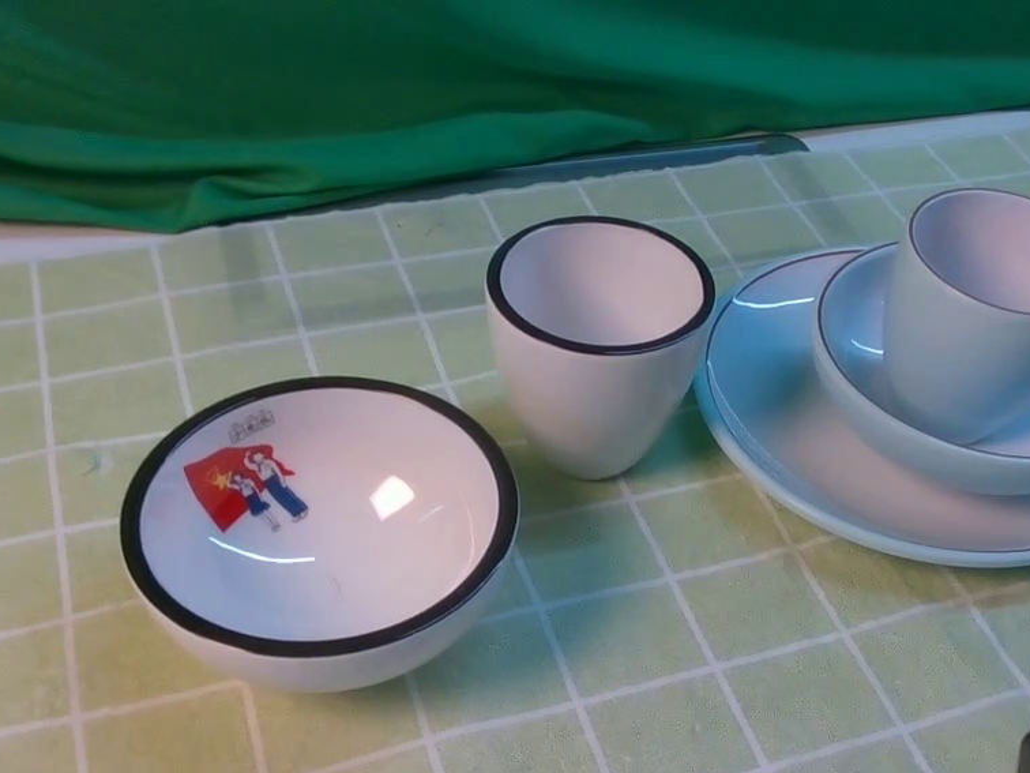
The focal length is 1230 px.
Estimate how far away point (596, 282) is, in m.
0.438
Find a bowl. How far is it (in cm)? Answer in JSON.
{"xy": [323, 502], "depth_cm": 41.0}
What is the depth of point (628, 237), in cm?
43.4
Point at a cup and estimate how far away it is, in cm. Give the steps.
Position in the image: (596, 284)
Opposite edges: (600, 217), (600, 479)
Size in the image = 479 − 217 = 262 px
True size ≈ 9.2 cm
Depth = focal length × true size / size in the image = 1230 × 9.2 / 262 = 43.2 cm
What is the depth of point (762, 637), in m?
0.407
